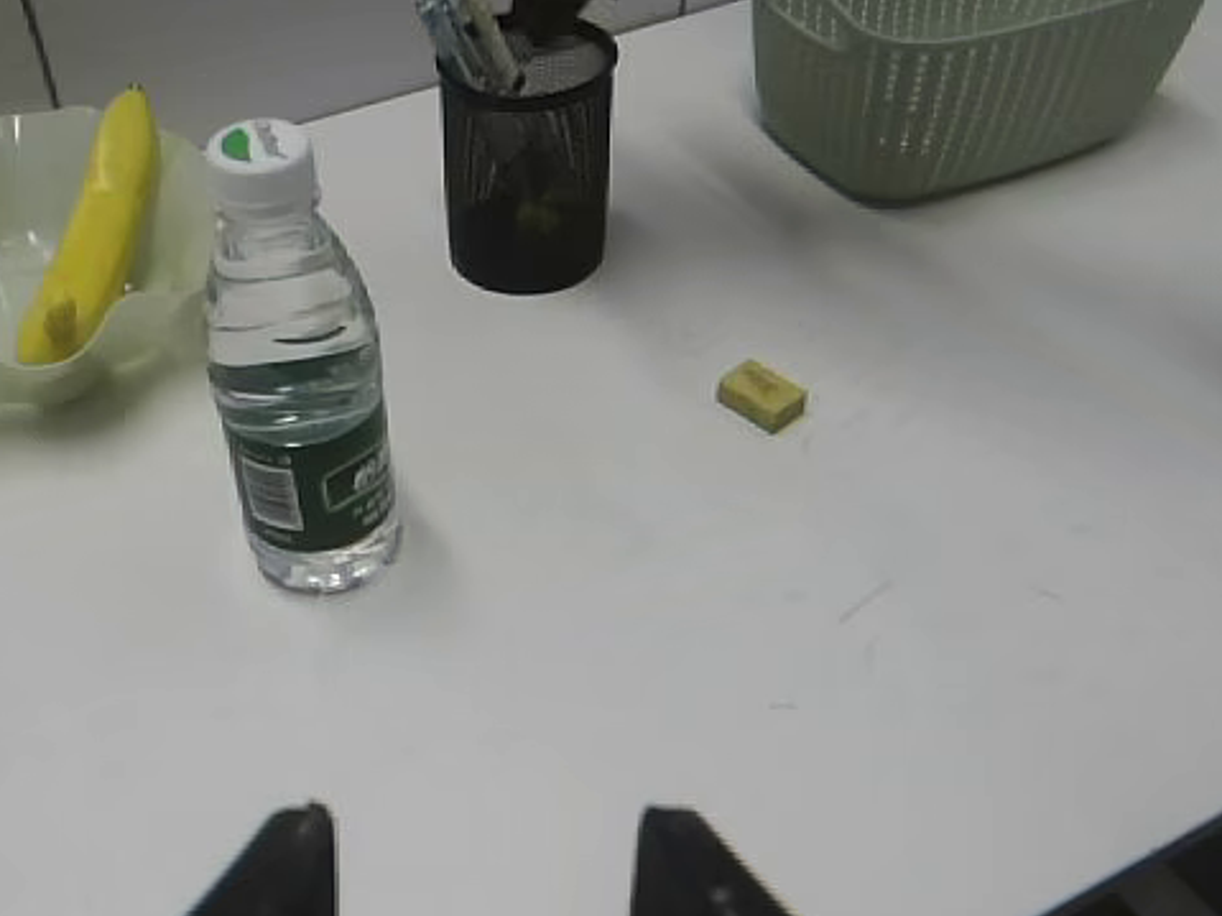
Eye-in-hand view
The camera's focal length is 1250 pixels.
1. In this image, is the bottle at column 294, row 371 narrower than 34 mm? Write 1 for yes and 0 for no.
0
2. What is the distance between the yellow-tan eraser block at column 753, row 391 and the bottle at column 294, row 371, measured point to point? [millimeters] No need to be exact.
Measured point to point, the yellow-tan eraser block at column 753, row 391 and the bottle at column 294, row 371 are 216 mm apart.
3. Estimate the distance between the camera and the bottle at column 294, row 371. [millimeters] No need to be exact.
The camera depth at the bottle at column 294, row 371 is 399 mm.
